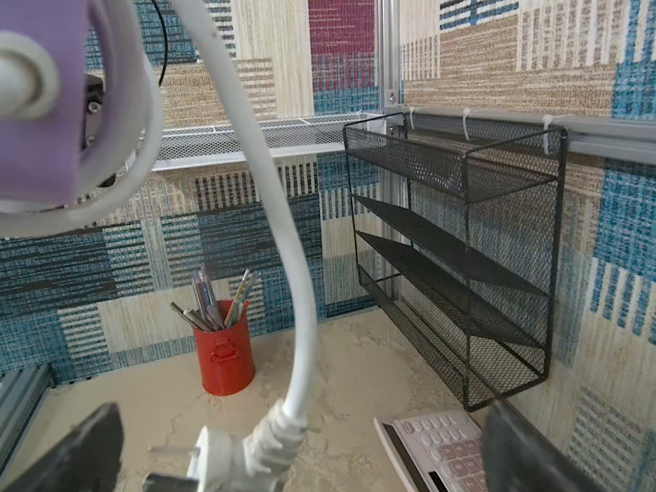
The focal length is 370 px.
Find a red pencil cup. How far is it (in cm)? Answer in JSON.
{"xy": [224, 348], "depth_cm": 59.3}
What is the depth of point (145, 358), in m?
0.784
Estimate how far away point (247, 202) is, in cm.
75.0
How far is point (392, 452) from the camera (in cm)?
44.6
